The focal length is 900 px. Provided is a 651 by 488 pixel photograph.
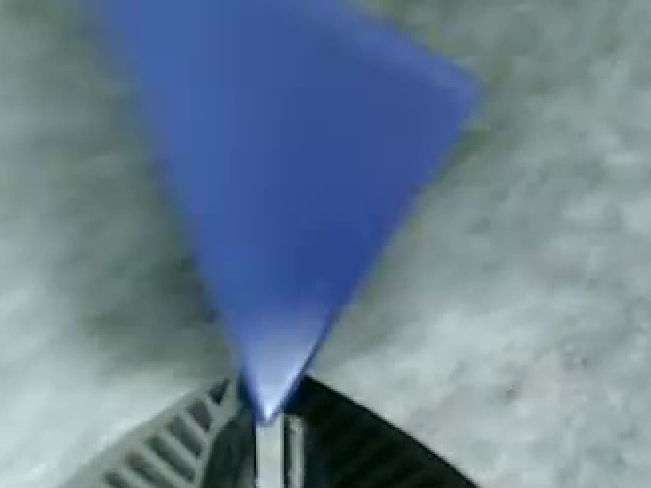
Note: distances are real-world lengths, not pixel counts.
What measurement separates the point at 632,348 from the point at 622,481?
30 millimetres

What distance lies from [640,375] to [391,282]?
46mm

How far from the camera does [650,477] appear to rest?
15.7cm

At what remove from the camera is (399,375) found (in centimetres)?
13.9

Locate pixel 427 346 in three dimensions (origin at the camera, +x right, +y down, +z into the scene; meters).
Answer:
(0.016, 0.016, 0.137)

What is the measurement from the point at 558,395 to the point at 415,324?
29 millimetres

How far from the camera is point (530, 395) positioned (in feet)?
0.474

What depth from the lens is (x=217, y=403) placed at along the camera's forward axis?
0.380ft

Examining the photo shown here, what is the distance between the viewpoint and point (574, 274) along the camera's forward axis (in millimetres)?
132

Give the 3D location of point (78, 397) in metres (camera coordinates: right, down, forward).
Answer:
(-0.037, 0.023, 0.135)

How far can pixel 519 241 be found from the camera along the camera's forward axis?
128mm

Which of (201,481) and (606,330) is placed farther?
(606,330)

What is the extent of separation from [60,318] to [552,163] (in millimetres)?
72

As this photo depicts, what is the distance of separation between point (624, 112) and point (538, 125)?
0.012 metres

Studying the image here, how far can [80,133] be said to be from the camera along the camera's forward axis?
114 mm

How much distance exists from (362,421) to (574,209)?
0.141 ft

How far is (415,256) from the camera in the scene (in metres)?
0.128

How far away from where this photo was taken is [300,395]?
11.9 centimetres

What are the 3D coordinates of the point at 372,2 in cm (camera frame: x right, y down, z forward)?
(0.6, -2.9, 10.8)
